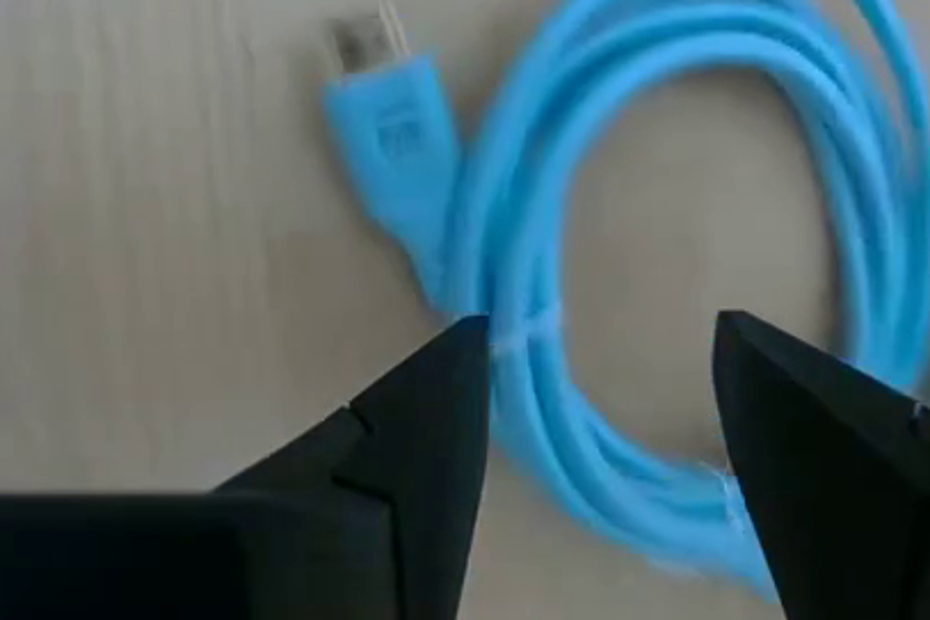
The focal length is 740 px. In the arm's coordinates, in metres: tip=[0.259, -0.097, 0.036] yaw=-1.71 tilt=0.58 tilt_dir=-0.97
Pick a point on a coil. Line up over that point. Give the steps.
Coil: pixel (711, 234)
Going straight down, the gripper lands at: (538, 320)
Offset right in the picture: about 0.055 m
Offset up in the picture: about 0.014 m
Picture right, in the arm's axes = (cos(yaw), sin(yaw)) = (cos(-1.71), sin(-1.71)) = (-0.139, -0.990)
Picture up, in the arm's axes = (-sin(yaw), cos(yaw)) = (0.990, -0.139)
Move = offset right * picture right + offset up * picture up = 0.055 * (-0.139, -0.990) + 0.014 * (0.990, -0.139) = (0.006, -0.056) m
Goal = tip + move = (0.259, -0.097) + (0.006, -0.056) = (0.265, -0.153) m
Length of the move = sqrt(0.006^2 + (-0.056)^2) = 0.056 m
Lined up already (within 0.02 m)? 0.056 >= 0.02, so no
